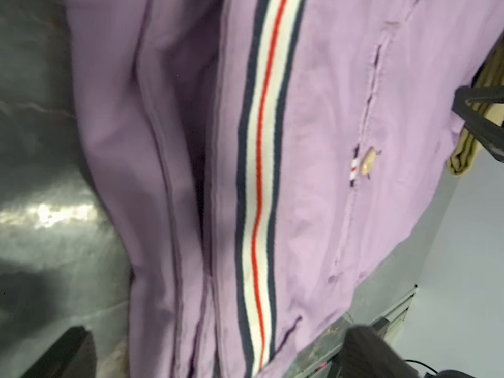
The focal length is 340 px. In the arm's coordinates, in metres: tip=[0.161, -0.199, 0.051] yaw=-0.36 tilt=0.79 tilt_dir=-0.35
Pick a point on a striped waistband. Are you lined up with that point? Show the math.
Striped waistband: at (270, 114)
Going straight down, the gripper lands at: (158, 292)
Gap right in the image ≈ 0.033 m
Gap up in the image ≈ 0.052 m
Image right, in the arm's axes = (cos(yaw), sin(yaw)) = (cos(-0.36), sin(-0.36)) = (0.936, -0.352)
Image up, in the arm's axes = (-sin(yaw), cos(yaw)) = (0.352, 0.936)
Move = gap right * image right + gap up * image up = 0.033 * (0.936, -0.352) + 0.052 * (0.352, 0.936) = (0.049, 0.037) m
New position = tip + move = (0.161, -0.199) + (0.049, 0.037) = (0.210, -0.162) m
Length of the move = sqrt(0.049^2 + 0.037^2) = 0.061 m
Lined up (within 0.02 m)? 0.061 >= 0.02, so no
